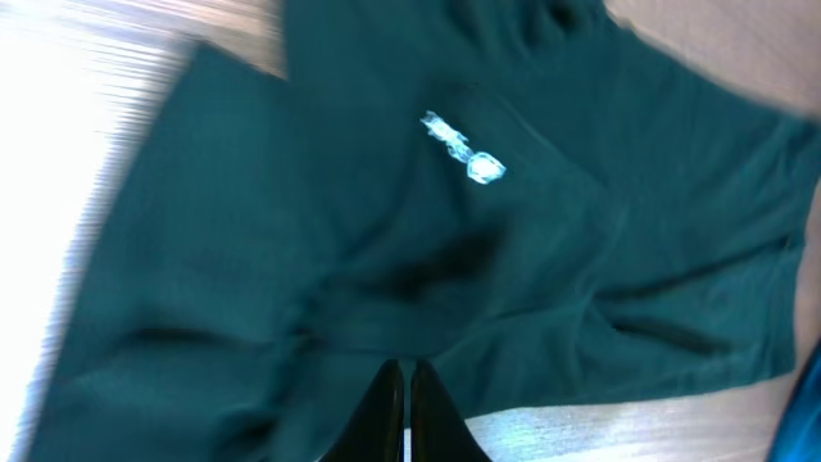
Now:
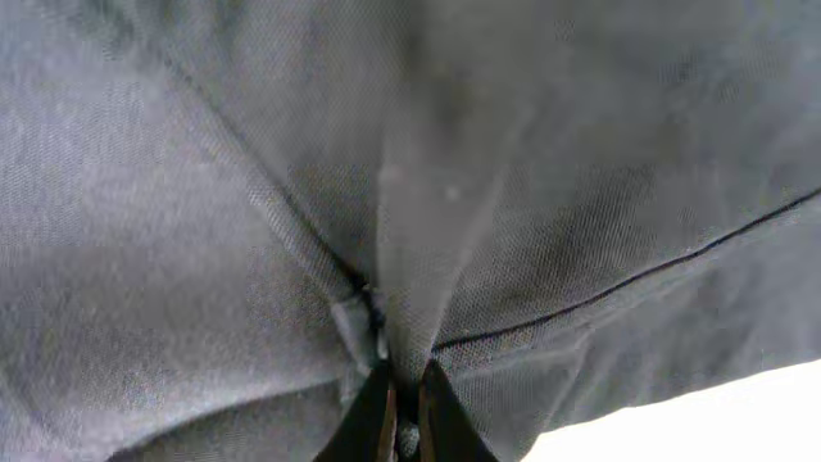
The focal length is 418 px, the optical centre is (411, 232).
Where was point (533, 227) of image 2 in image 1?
[379, 346]
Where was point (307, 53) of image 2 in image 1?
[280, 255]
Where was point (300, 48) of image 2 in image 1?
[278, 253]
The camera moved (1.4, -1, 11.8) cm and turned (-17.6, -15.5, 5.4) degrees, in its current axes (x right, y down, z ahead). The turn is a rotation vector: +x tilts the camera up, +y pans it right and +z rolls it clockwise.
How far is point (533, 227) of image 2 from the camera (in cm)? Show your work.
Same point in image 1: (379, 346)
Lens distortion: small
With the camera's turn undone = (379, 346) rotated by (17.6, 15.5, -5.4) degrees = (498, 212)
Disparity in x = 498 - 533 = -35 px
Pixels from centre = 498 - 411 = 87 px
Depth = (focal length * move right - pixels from centre * move ahead) / disparity = (418 * 1.4 - 87 * 11.8) / (-35) = (585.2 - 1026.6) / (-35) = -441.4 / (-35) = 12.6 cm
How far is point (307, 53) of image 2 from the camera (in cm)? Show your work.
Same point in image 1: (280, 255)
Lens distortion: small
With the camera's turn undone = (280, 255) rotated by (17.6, 15.5, -5.4) degrees = (393, 133)
Disparity in x = 393 - 307 = 86 px
Pixels from centre = 393 - 411 = -18 px
Depth = (focal length * move right - pixels from centre * move ahead) / disparity = (418 * 1.4 - (-18) * 11.8) / 86 = (585.2 - (-212.4)) / 86 = 797.6 / 86 = 9.3 cm
